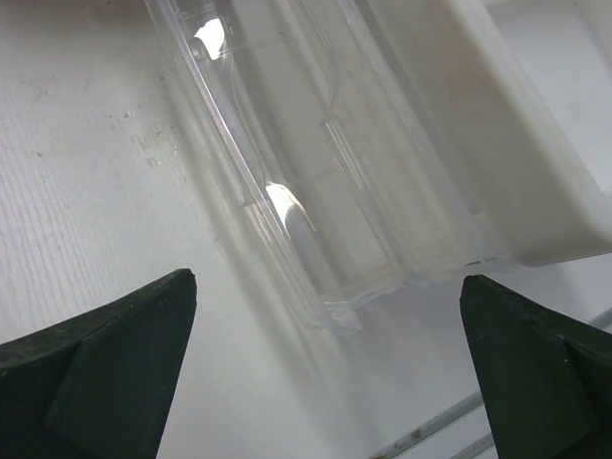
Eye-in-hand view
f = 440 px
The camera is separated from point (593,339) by 8.5 cm.
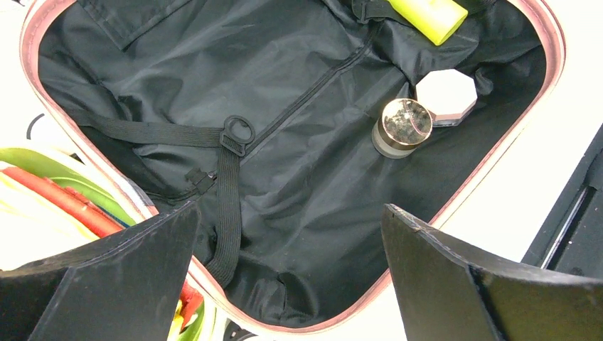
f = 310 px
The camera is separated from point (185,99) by 36.2 cm.
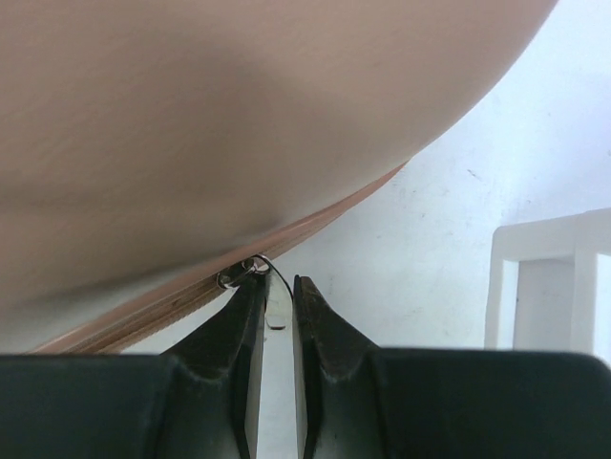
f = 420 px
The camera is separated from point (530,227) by 25.9 cm.
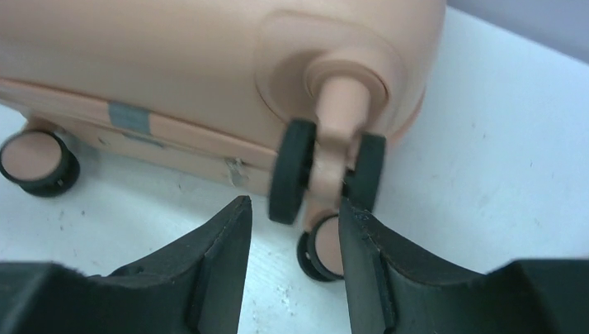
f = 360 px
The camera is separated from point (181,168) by 34.6 cm.
